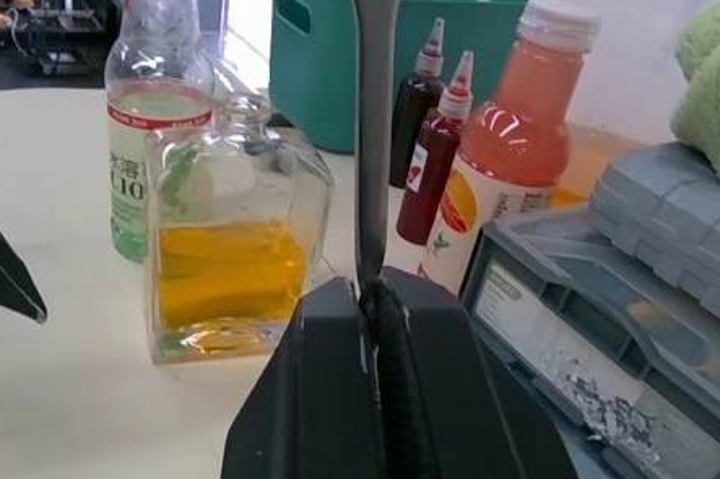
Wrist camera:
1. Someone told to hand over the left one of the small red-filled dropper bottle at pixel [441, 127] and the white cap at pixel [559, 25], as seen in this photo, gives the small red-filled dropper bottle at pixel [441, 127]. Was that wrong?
no
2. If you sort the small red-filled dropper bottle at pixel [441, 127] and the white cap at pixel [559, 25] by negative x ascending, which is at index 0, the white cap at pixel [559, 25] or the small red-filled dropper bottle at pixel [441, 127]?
the white cap
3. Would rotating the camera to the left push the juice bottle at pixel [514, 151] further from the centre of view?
yes
